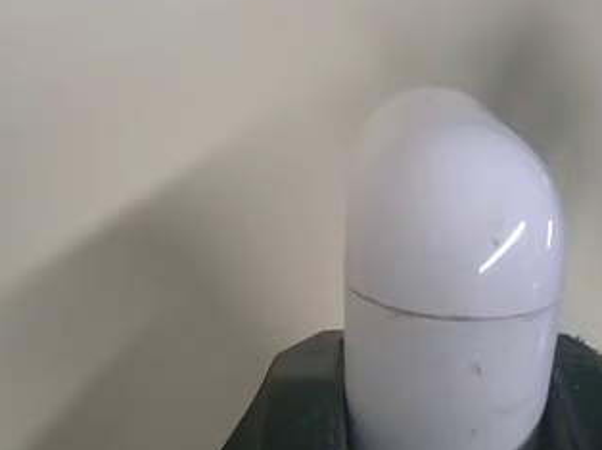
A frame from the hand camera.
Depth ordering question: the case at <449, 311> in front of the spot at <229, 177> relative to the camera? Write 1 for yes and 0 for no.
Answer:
1
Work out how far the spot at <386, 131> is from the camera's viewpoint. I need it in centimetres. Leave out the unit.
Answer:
7.5
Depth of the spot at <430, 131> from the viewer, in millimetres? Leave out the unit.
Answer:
71
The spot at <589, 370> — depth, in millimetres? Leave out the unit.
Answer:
70
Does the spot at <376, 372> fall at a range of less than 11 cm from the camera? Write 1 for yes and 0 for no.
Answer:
1
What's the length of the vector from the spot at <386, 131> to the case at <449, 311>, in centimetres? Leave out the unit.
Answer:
2.1
